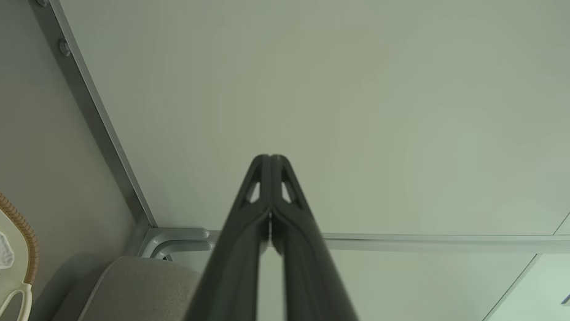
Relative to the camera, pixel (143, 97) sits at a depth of 60.8 cm.
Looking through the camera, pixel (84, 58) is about 55.6 cm away.
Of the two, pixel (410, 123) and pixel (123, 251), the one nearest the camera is pixel (410, 123).
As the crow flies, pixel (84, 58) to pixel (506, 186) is 95.9 cm.
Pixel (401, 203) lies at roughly 77.2 cm from the camera.
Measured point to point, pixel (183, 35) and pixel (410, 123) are 47.7 cm apart.
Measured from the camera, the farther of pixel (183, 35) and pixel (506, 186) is pixel (506, 186).
